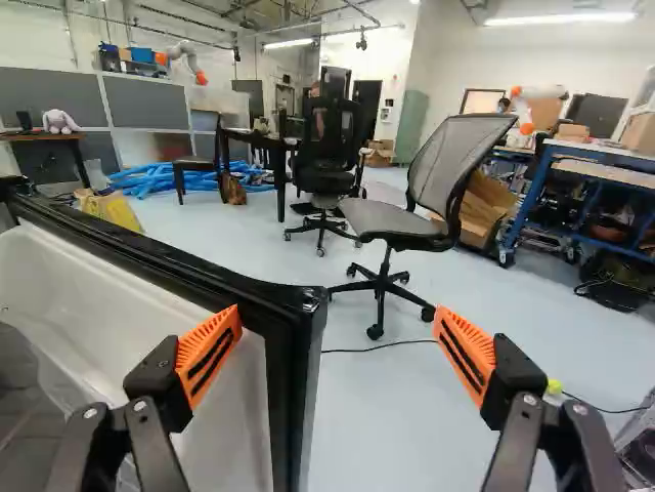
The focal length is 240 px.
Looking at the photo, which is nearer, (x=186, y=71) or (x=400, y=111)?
(x=186, y=71)

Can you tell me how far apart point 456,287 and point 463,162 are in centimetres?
98.7

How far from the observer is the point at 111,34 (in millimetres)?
4779

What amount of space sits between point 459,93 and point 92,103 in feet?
21.459

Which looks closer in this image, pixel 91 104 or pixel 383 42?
pixel 91 104

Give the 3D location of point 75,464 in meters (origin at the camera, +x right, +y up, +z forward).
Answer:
(-0.090, -0.072, 0.079)

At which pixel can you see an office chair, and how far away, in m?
(394, 219), 1.204 m

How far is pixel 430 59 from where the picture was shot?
5.586 metres

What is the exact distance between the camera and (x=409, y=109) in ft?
19.067

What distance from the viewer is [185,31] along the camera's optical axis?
5612 millimetres

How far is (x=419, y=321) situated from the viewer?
1389mm

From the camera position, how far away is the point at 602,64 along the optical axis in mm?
4234

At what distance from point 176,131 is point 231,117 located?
0.799 m

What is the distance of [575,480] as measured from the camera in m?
0.081

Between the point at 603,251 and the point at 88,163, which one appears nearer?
the point at 603,251

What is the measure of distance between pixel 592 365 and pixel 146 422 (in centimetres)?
185.2

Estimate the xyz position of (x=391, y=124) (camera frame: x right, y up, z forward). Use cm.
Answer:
(130.4, 315.0, 586.7)

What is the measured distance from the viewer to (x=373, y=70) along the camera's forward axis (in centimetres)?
563.3
